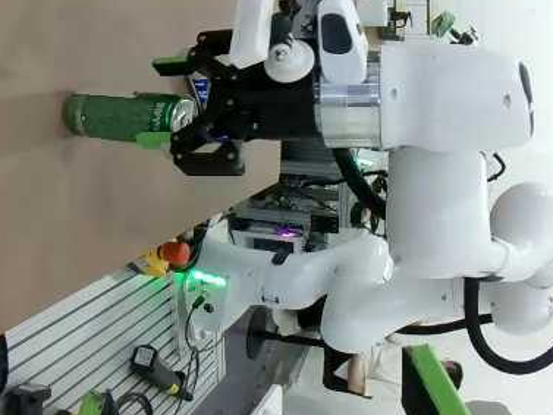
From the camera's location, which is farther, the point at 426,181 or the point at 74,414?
the point at 74,414

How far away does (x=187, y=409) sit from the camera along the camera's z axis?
1.166 metres

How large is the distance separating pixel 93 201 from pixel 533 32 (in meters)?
4.151

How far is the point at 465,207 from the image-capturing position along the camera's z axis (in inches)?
17.26

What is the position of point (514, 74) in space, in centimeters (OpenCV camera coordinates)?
(18.0, -10.2, 36.7)

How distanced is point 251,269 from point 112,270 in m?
0.503

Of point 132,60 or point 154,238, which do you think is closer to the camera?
point 132,60

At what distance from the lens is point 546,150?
12.998ft

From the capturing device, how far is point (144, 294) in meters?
0.972

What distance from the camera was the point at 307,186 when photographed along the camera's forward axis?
314.3 cm

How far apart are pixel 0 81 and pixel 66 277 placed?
235 mm

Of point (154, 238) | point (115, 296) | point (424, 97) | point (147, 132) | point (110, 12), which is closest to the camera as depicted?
point (424, 97)

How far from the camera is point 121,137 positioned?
47.9 centimetres

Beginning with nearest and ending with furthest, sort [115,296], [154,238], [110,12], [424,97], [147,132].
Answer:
1. [424,97]
2. [147,132]
3. [110,12]
4. [154,238]
5. [115,296]

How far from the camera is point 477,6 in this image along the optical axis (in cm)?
389.0

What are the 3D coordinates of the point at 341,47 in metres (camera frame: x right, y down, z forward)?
(0.049, -0.119, 0.382)

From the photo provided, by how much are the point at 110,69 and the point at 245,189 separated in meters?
0.481

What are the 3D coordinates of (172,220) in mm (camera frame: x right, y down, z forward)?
(-154, 19, 772)

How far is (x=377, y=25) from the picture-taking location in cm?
272.3

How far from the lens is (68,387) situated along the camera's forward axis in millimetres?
766

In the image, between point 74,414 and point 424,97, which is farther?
point 74,414

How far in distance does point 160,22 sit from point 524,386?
3871 mm

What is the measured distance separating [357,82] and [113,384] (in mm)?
745
